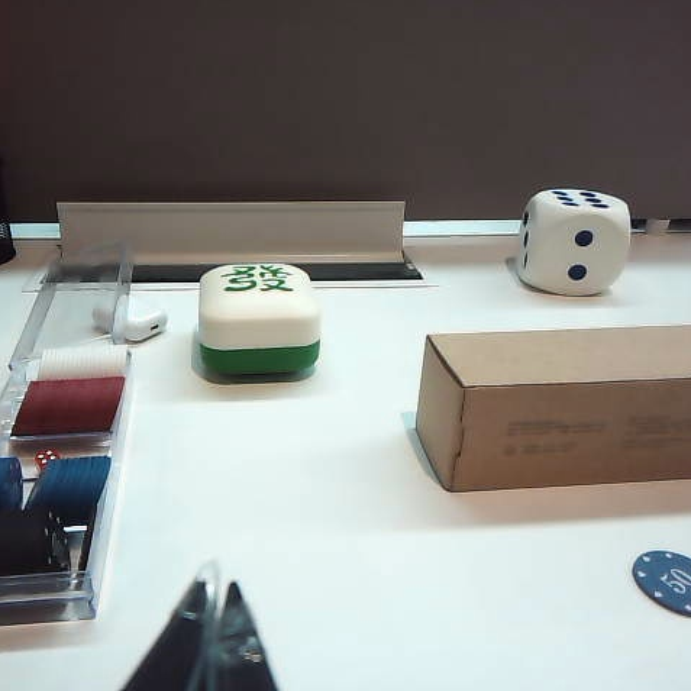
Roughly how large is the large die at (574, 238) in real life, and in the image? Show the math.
True span ≈ 10.0 cm
Endpoints: (567, 295), (581, 190)
Span in pixels = sqrt((581 - 567)^2 + (295 - 190)^2) = 106 px
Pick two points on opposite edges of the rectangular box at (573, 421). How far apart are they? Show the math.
True span ≈ 8.8 cm
Endpoints: (570, 330), (575, 482)
Span in pixels = sqrt((575 - 570)^2 + (482 - 330)^2) = 152 px
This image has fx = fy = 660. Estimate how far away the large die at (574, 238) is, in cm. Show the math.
Depth = focal length * true span / span in pixels = 660 * 10.0 / 106 = 62.3 cm
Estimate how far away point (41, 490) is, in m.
0.308
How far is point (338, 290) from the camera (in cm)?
62.4
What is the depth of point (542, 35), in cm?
66.1
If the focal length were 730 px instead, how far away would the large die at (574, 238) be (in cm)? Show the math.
Depth = focal length * true span / span in pixels = 730 * 10.0 / 106 = 68.9 cm
